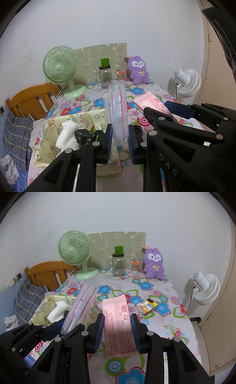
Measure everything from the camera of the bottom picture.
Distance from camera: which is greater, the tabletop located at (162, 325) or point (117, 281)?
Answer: point (117, 281)
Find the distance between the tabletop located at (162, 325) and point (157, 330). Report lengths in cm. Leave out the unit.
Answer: 3.0
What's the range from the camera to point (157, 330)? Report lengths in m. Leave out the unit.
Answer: 0.265
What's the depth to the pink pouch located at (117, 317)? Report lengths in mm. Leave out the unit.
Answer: 121
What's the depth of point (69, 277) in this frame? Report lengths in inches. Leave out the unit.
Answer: 24.3
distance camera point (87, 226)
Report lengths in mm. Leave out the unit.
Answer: 511
